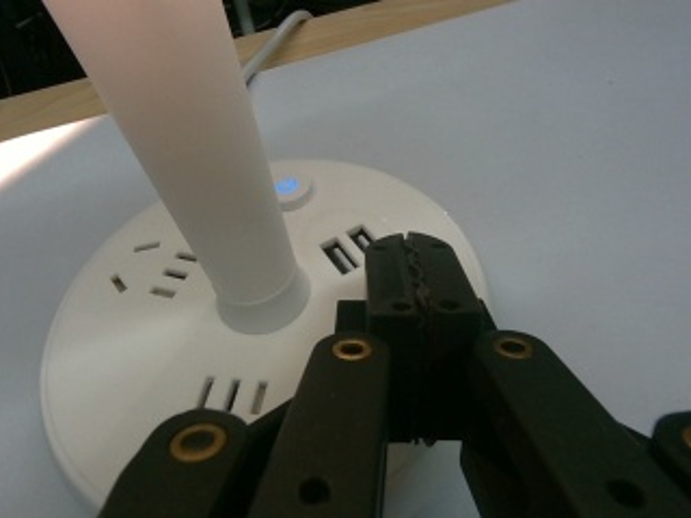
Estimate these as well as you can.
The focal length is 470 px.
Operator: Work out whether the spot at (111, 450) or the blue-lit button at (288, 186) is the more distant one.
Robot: The blue-lit button at (288, 186) is farther.
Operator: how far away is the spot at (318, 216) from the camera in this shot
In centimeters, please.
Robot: Estimated at 14.2 cm.
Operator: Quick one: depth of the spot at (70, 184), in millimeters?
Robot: About 219 mm.
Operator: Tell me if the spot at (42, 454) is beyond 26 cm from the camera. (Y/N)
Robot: N.
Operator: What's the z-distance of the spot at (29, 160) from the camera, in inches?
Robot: About 9.3 in.
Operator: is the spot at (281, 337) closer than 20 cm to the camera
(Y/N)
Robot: Y.
